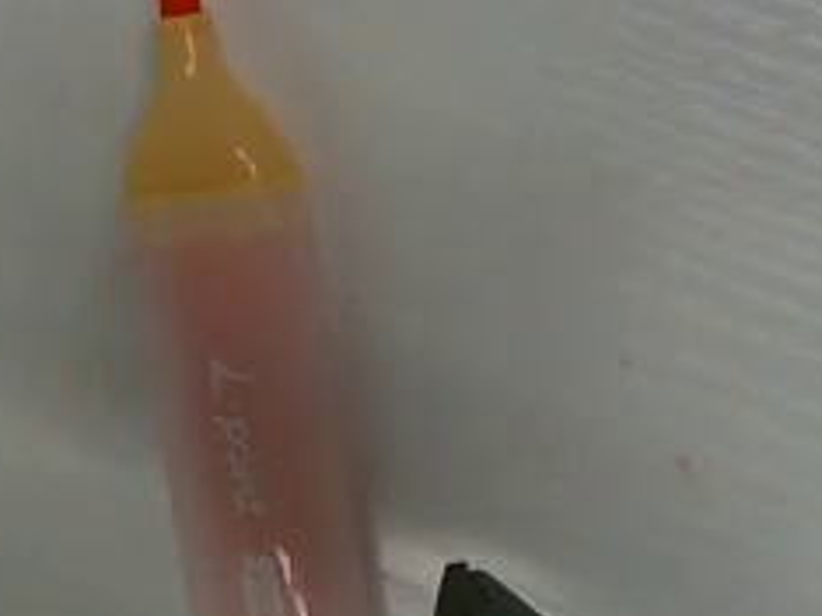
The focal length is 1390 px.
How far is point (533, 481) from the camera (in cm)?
17.7
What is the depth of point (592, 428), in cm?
17.3
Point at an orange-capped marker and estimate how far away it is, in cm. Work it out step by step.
Pixel: (271, 505)
Opposite edges: (163, 381), (328, 353)
Size in the image = sqrt((328 - 163)^2 + (381 - 353)^2) = 167 px
True size: about 2.1 cm
Depth = focal length * true size / size in the image = 1390 * 2.1 / 167 = 17.5 cm
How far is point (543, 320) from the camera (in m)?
0.171
